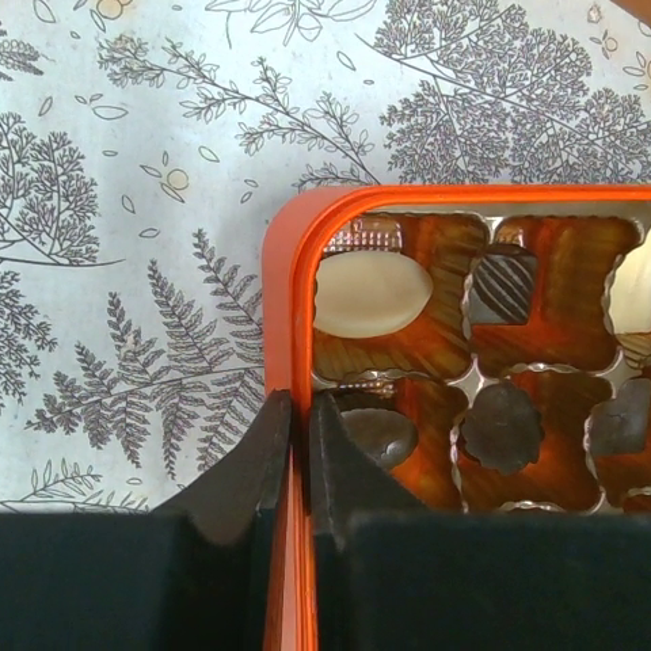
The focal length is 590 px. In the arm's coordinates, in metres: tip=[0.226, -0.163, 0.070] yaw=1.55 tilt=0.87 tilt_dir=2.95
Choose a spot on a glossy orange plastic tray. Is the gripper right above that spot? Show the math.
Glossy orange plastic tray: pixel (286, 300)
Where the gripper would land: (268, 379)
Error right in the image: about -0.008 m, ignoring height (the point only appears right of the landing spot because of the viewpoint)
Error up in the image: about 0.026 m
Image right, in the arm's axes = (cos(yaw), sin(yaw)) = (cos(1.55), sin(1.55)) = (0.021, 1.000)
Image up, in the arm's axes = (-sin(yaw), cos(yaw)) = (-1.000, 0.021)
Move = error right * image right + error up * image up = -0.008 * (0.021, 1.000) + 0.026 * (-1.000, 0.021) = (-0.026, -0.007) m
New position = tip + move = (0.226, -0.163) + (-0.026, -0.007) = (0.200, -0.170) m
Distance to move = sqrt((-0.026)^2 + (-0.007)^2) = 0.027 m
Lined up (within 0.02 m)? 0.027 >= 0.02, so no
